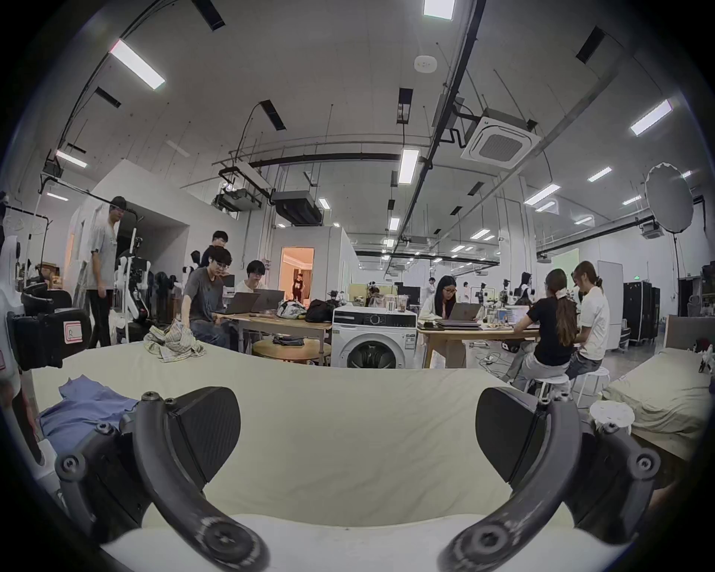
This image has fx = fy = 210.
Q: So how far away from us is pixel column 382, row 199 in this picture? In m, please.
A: Approximately 8.18 m.
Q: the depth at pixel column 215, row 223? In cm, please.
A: Approximately 480 cm.
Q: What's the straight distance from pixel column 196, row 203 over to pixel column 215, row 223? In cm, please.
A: Approximately 86 cm.
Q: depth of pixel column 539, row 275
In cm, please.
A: Approximately 494 cm.
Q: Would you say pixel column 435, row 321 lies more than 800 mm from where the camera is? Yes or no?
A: Yes.
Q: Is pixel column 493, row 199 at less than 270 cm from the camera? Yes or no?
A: No.
